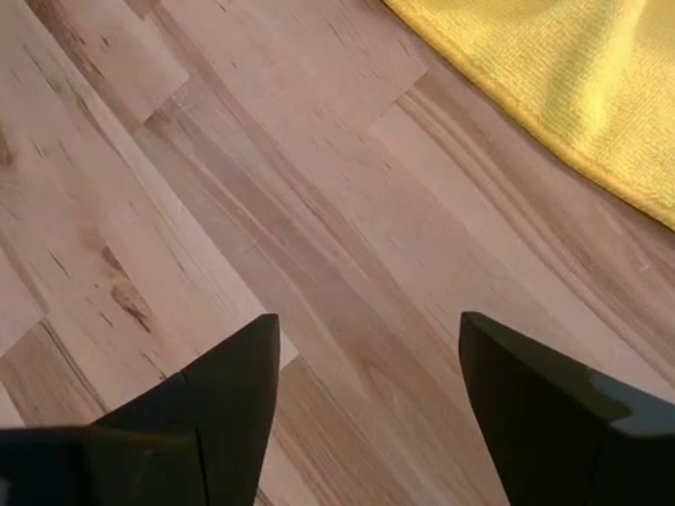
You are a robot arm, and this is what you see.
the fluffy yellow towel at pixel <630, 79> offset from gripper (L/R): 112 mm right
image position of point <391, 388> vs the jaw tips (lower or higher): lower
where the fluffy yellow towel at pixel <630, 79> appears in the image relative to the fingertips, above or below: above
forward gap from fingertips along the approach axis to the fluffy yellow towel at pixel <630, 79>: 102 mm
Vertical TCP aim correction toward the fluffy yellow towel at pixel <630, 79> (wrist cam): up
